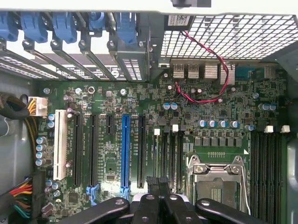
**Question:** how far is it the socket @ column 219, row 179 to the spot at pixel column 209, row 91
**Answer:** 11.3cm.

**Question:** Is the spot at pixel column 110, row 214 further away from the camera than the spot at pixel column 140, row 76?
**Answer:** No.

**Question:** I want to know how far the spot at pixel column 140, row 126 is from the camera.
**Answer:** 23.0cm.

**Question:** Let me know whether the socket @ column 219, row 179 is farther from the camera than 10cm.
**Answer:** Yes.

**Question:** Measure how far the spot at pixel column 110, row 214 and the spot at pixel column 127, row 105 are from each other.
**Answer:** 16.8cm.

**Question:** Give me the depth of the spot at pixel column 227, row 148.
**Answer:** 23.7cm.

